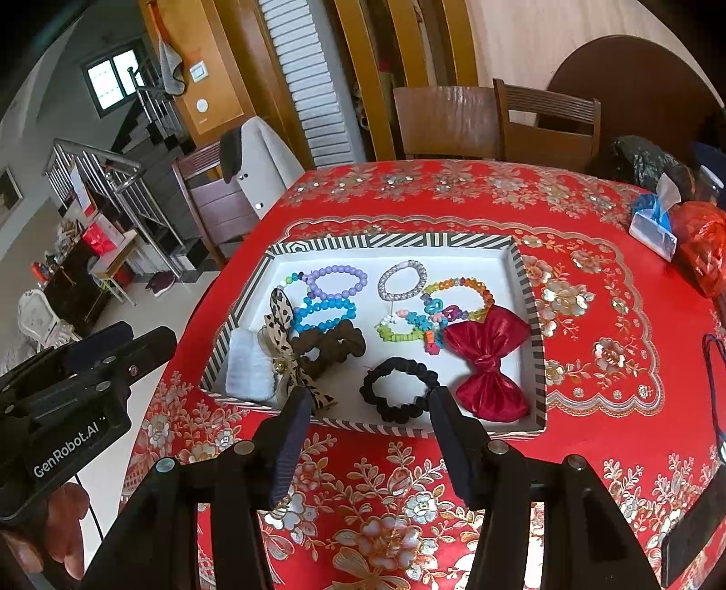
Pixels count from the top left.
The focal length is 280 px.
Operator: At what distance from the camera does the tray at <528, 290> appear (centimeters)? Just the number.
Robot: 24.5
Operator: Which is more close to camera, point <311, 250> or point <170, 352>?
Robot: point <170, 352>
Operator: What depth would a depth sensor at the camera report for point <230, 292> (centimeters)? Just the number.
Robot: 39.5
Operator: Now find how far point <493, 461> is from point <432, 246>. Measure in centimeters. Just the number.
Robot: 29.8
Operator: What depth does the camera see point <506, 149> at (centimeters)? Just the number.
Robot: 68.6
